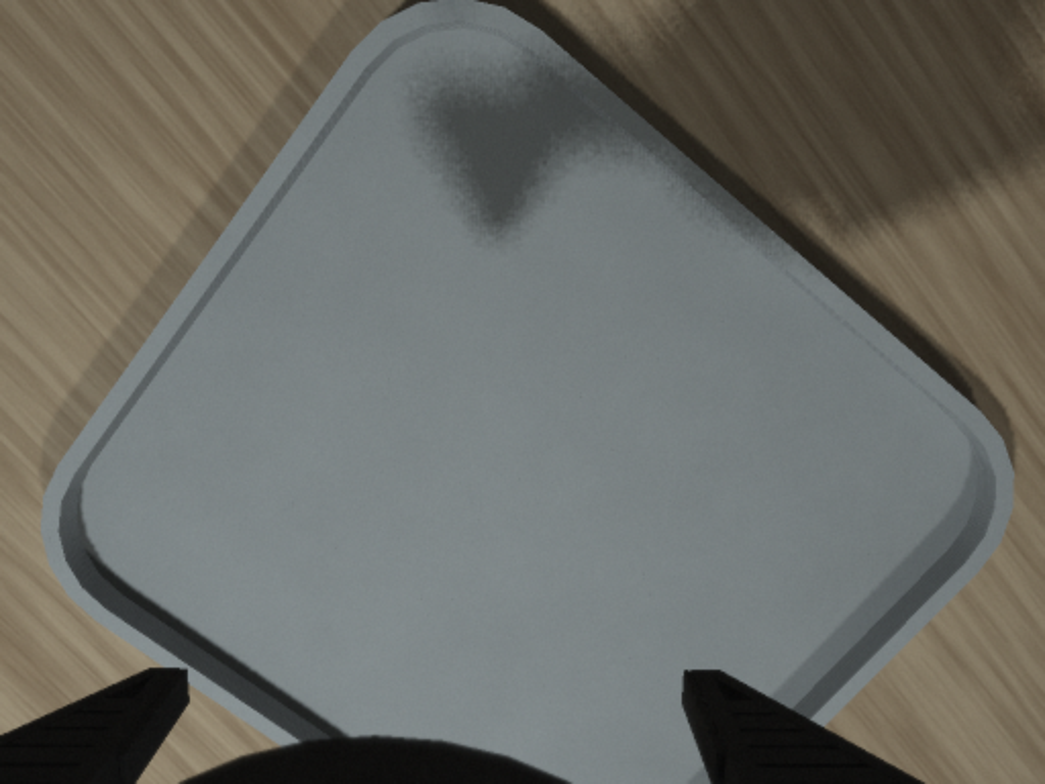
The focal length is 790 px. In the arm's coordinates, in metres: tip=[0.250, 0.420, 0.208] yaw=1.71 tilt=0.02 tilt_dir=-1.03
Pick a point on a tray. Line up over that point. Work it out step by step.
Tray: at (515, 435)
Where the gripper would land: (480, 452)
Error right in the picture ≈ 0.012 m
Error up in the picture ≈ 0.005 m
Picture right, in the arm's axes = (cos(yaw), sin(yaw)) = (cos(1.71), sin(1.71)) = (-0.139, 0.990)
Picture up, in the arm's axes = (-sin(yaw), cos(yaw)) = (-0.990, -0.139)
Move = error right × picture right + error up × picture up = 0.012 × (-0.139, 0.990) + 0.005 × (-0.990, -0.139) = (-0.007, 0.011) m
New position = tip + move = (0.250, 0.420) + (-0.007, 0.011) = (0.243, 0.431) m
Distance to move = √((-0.007)² + 0.011²) = 0.013 m
Lined up to begin with (within 0.02 m)? 0.013 < 0.02, so yes
